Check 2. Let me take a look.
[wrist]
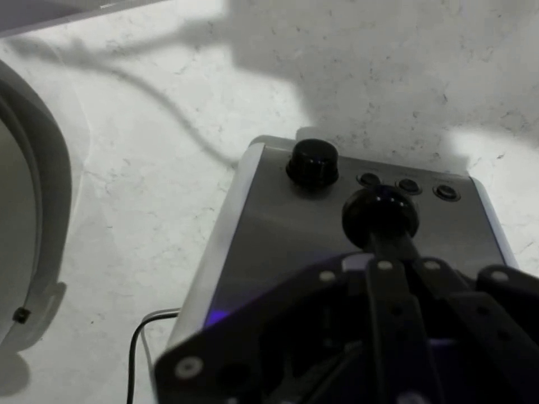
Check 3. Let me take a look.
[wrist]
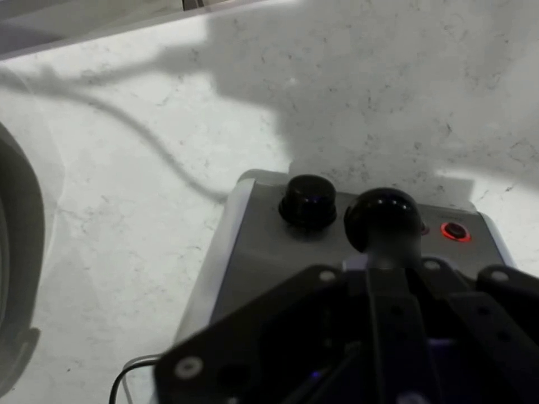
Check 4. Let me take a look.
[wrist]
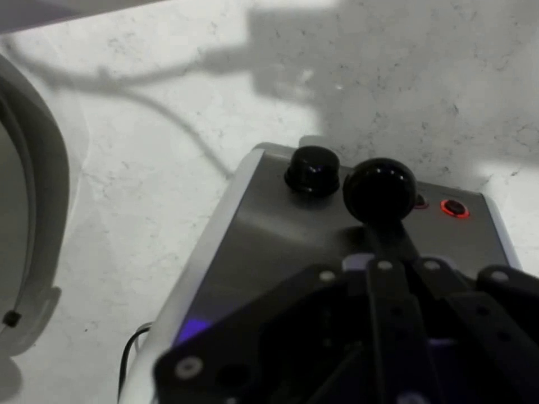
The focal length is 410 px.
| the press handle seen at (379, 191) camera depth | 17.5 cm |
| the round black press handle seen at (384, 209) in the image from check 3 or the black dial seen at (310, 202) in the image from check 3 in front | The round black press handle |
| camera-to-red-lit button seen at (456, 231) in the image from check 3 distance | 20.5 cm |
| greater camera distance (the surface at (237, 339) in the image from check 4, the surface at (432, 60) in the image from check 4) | The surface at (432, 60) in the image from check 4 |
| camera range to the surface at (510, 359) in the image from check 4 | 7.6 cm |
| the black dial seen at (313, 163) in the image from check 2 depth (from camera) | 21.8 cm |
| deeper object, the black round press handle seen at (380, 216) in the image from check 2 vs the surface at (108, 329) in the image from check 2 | The surface at (108, 329) in the image from check 2 |
